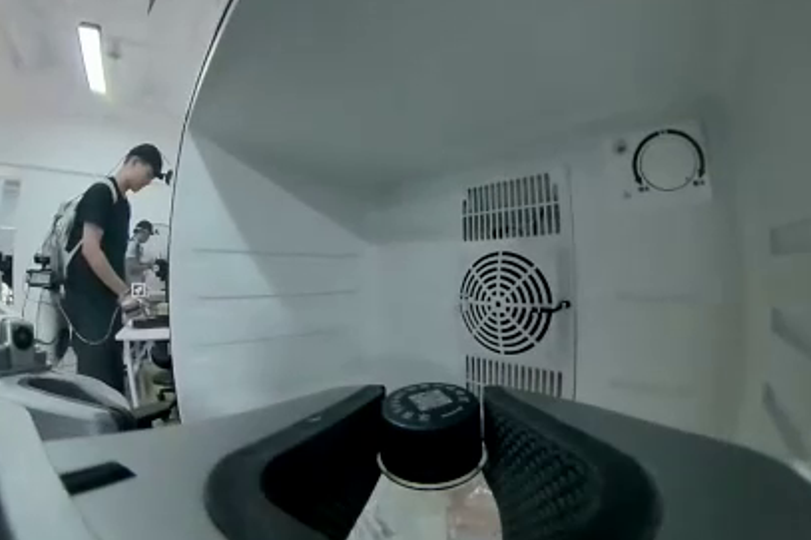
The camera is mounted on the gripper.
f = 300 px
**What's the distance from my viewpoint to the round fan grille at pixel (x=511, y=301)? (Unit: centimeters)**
23.1 cm.

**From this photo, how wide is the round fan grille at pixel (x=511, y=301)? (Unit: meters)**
Approximately 0.081 m.

